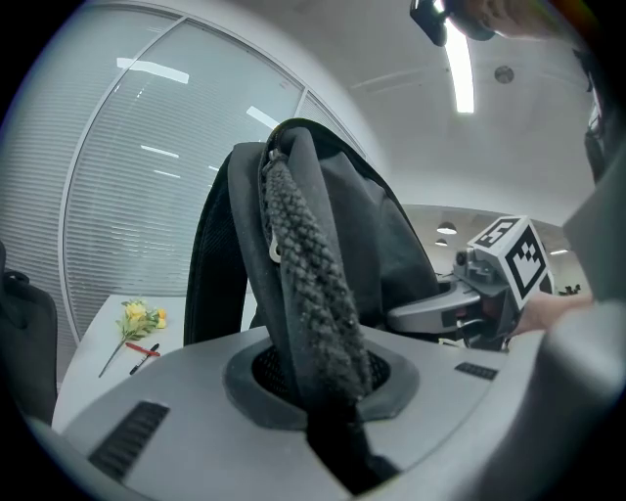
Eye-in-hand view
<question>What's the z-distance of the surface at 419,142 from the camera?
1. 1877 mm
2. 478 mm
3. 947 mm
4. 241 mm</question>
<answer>1.</answer>
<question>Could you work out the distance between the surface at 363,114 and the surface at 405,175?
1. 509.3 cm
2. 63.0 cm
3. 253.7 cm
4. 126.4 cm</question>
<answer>4.</answer>
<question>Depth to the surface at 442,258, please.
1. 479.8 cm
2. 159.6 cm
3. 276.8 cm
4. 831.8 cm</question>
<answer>1.</answer>
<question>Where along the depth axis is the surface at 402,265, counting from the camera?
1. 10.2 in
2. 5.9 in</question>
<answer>2.</answer>
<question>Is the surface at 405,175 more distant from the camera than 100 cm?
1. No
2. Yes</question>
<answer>2.</answer>
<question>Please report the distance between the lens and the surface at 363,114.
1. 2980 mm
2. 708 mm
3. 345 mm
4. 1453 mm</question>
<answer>4.</answer>
